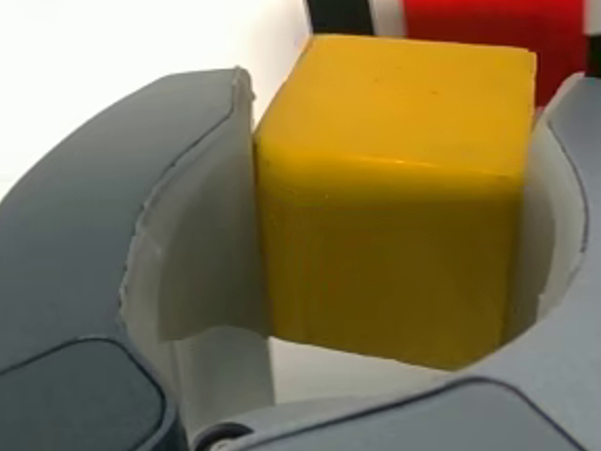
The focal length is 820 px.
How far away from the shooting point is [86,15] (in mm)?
237

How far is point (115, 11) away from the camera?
9.24 inches

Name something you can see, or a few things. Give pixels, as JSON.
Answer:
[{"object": "yellow cube", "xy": [391, 197]}]

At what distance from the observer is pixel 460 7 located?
181 mm

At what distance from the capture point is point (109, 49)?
24.2 cm

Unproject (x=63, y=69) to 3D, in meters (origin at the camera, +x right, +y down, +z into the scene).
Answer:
(-0.074, -0.049, 0.248)

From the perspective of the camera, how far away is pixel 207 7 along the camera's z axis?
23.1 cm

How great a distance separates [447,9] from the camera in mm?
182

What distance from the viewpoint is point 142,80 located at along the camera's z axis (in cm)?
24.7

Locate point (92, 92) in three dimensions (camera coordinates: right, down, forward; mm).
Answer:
(-66, -42, 252)

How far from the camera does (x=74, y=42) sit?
0.243 m
